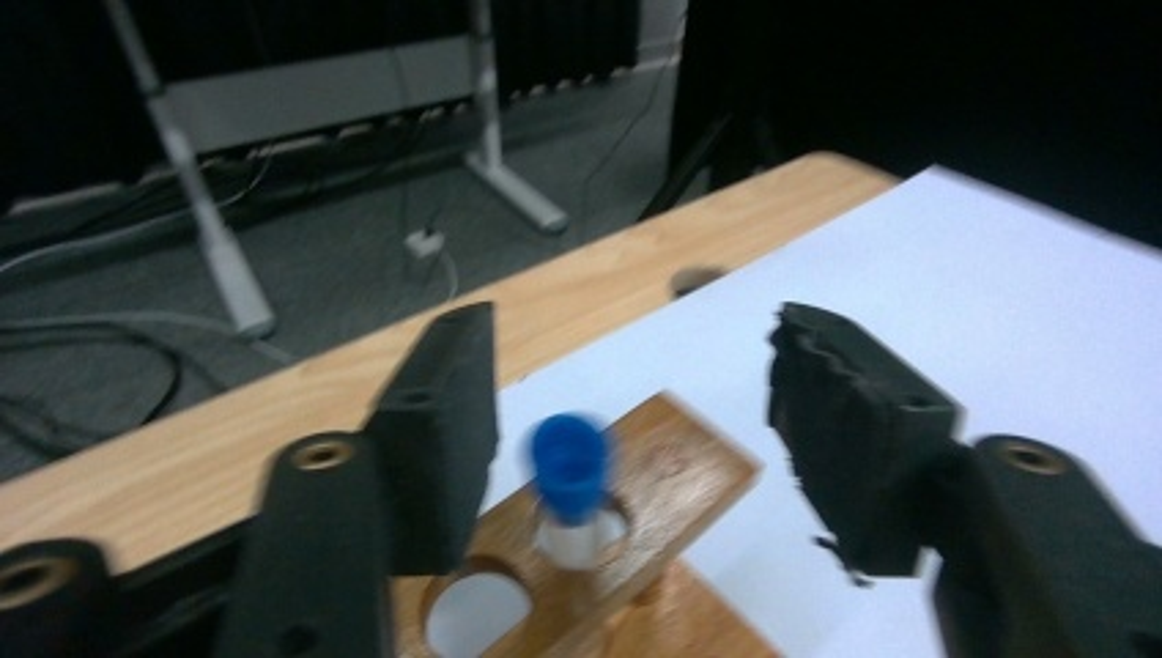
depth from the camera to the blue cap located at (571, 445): 10.9 centimetres.
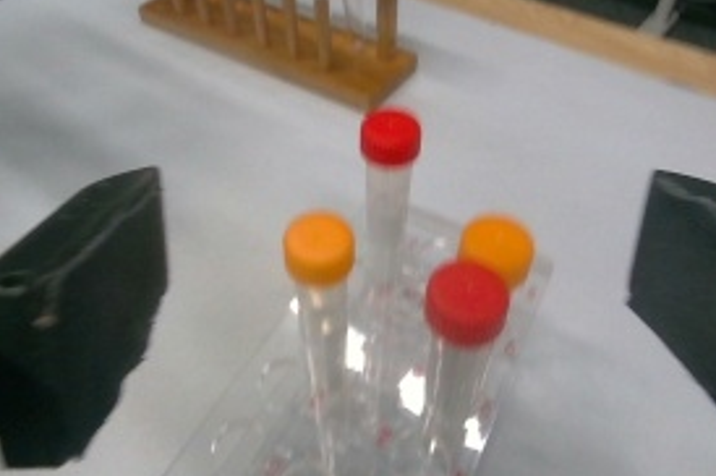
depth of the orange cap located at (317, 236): 16.4 centimetres.
